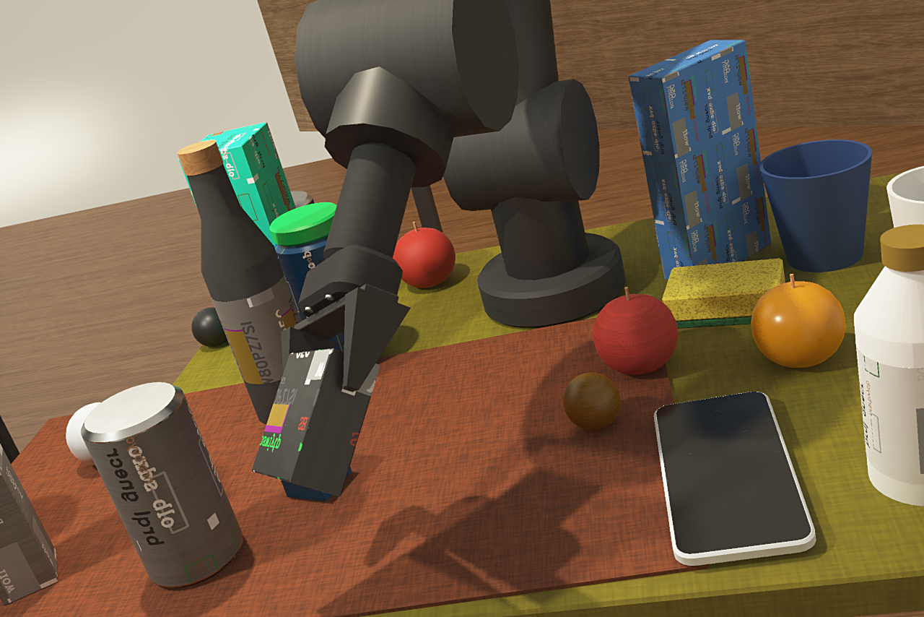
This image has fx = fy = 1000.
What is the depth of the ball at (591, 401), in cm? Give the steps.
Physical span ≈ 3.9 cm
Edges: (563, 401), (620, 401)
Apparent span = 620 - 563 = 57 px
Distance = focal length · physical span / apparent span = 1000 · 3.9 / 57 = 68.4 cm
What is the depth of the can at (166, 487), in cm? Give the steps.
Physical span ≈ 13.3 cm
Edges: (122, 392), (209, 577)
Apparent span = √((209 - 122)² + (577 - 392)²) = 204 px
Distance = focal length · physical span / apparent span = 1000 · 13.3 / 204 = 65.2 cm
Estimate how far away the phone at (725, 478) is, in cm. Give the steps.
Physical span ≈ 7.7 cm
Edges: (664, 488), (793, 469)
Apparent span = √((793 - 664)² + (488 - 469)²) = 130 px
Distance = focal length · physical span / apparent span = 1000 · 7.7 / 130 = 59.2 cm
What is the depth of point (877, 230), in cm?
87.5
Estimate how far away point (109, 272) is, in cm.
454.0
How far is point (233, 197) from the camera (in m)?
0.762
